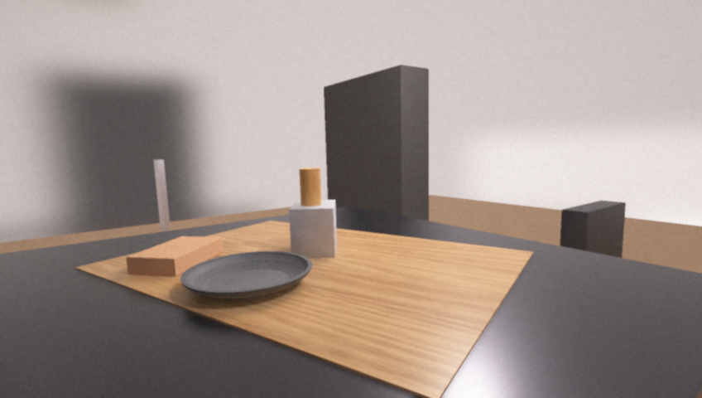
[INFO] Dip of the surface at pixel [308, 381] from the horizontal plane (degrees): 0
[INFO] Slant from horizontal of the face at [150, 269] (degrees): 90
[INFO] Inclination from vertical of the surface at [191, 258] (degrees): 0
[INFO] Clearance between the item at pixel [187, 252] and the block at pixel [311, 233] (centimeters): 11.8
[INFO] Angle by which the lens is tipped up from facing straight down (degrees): 82
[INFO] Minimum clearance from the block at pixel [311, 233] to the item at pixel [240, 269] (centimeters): 3.0
